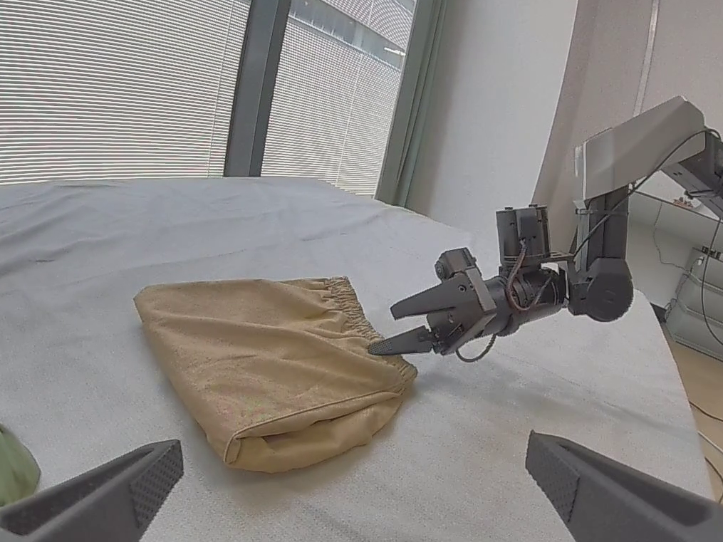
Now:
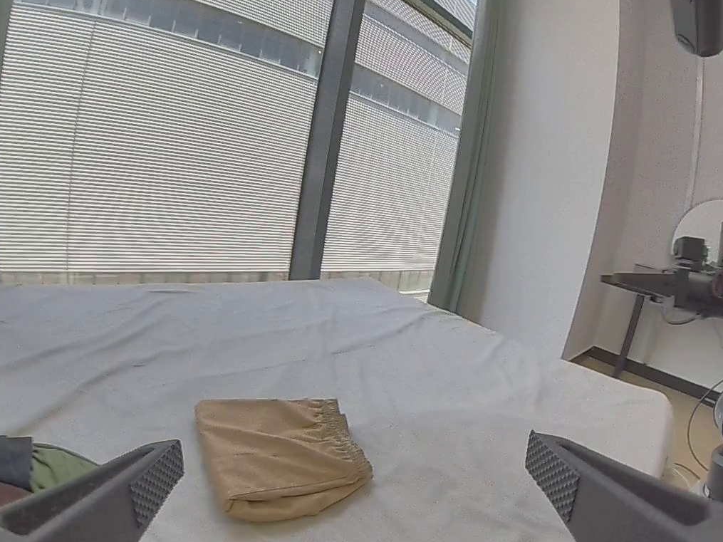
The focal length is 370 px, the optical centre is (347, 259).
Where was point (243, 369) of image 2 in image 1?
[194, 259]
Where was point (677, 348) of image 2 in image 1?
hidden
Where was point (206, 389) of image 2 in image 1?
[147, 282]
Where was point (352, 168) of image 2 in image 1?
[296, 55]
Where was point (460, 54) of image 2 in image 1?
out of view
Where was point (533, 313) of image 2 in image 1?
[482, 223]
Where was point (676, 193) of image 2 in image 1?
[622, 115]
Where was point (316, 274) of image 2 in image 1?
[256, 173]
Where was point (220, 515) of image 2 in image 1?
[218, 467]
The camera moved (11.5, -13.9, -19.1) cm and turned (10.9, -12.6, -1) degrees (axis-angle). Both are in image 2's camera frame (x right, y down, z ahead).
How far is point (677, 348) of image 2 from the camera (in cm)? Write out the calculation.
In image 1: hidden, so can't triangulate
Estimated depth ≈ 193.8 cm
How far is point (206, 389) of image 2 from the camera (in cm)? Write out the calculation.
In image 1: (147, 282)
Lens distortion: too large to triangulate
Estimated depth ≈ 68.6 cm
